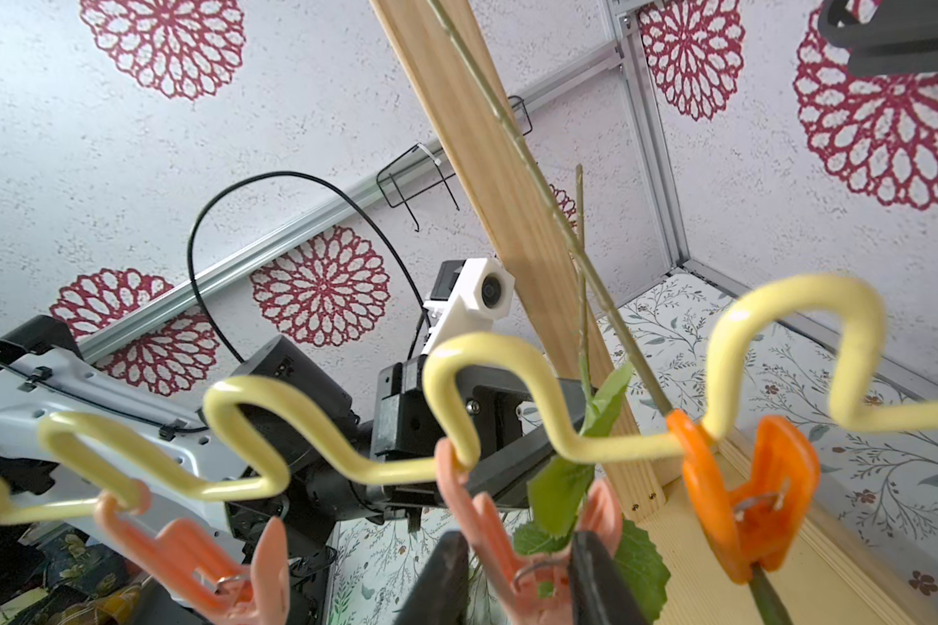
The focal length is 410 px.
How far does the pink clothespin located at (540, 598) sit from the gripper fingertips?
17 millimetres
